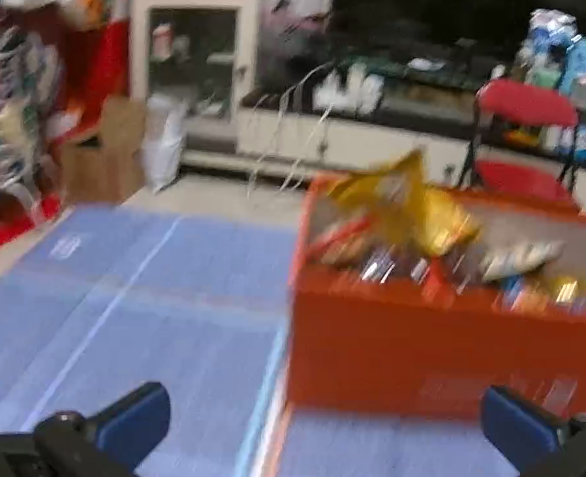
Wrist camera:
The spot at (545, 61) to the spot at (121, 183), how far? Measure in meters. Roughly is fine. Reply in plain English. Around 1.4 metres.
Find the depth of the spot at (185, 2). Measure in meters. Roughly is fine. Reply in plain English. The depth is 1.5 metres.
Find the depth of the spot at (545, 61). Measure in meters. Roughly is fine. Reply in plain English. 1.4 metres.
